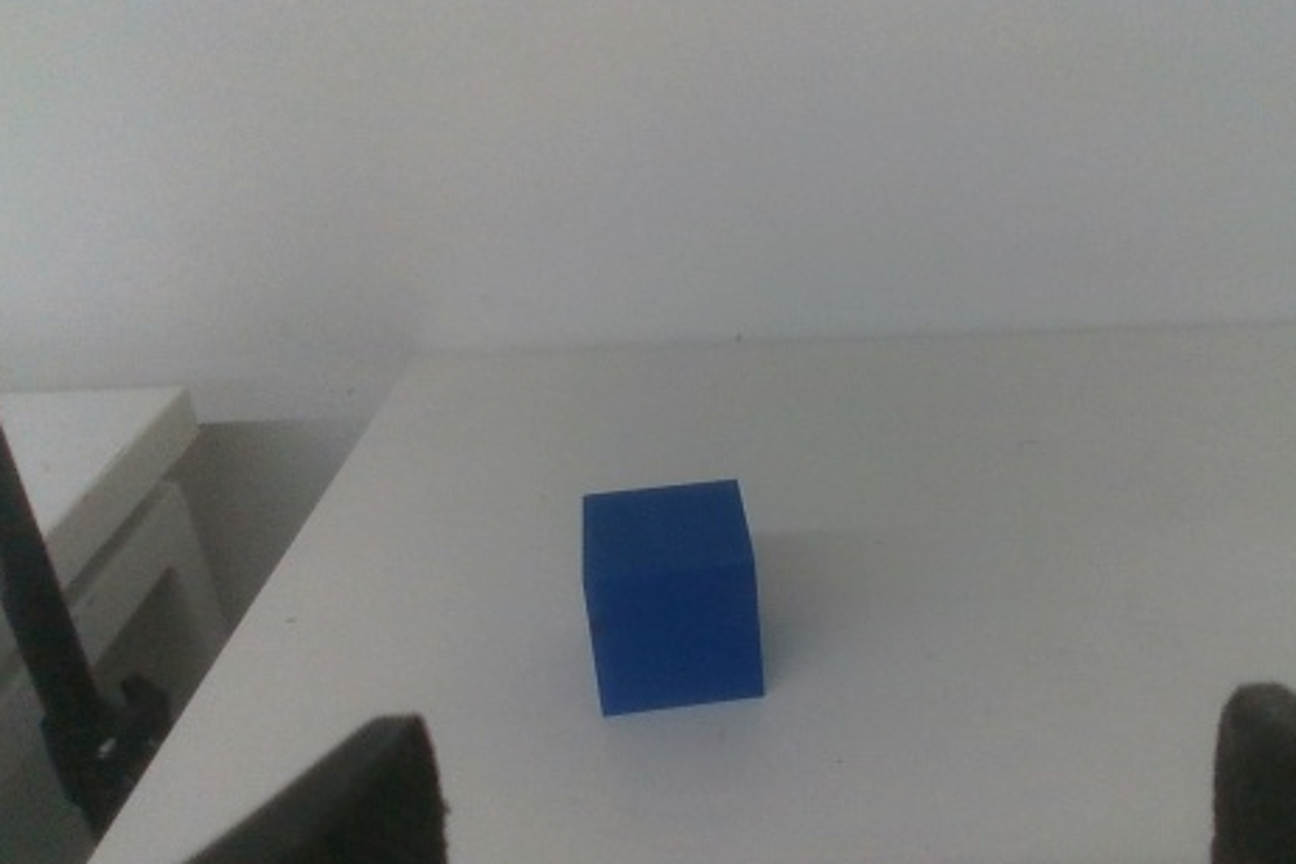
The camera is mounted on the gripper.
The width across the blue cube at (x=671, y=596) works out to 48mm.
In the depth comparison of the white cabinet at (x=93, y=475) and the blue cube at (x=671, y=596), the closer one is the blue cube.
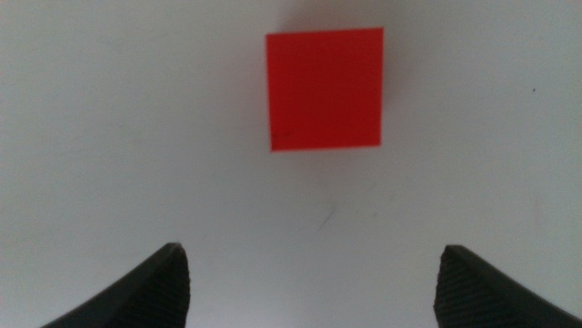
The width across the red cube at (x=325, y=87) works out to 48mm.
